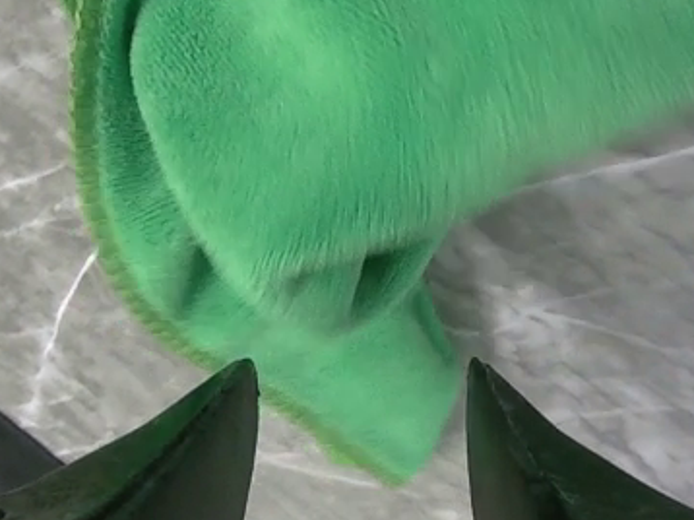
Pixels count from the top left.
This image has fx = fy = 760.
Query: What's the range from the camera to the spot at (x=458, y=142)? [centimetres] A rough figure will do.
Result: 15
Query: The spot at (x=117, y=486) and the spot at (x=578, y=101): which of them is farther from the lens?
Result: spot at (x=578, y=101)
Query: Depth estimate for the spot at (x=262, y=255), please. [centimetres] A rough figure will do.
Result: 16
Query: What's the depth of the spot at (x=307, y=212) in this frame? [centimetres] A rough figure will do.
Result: 16
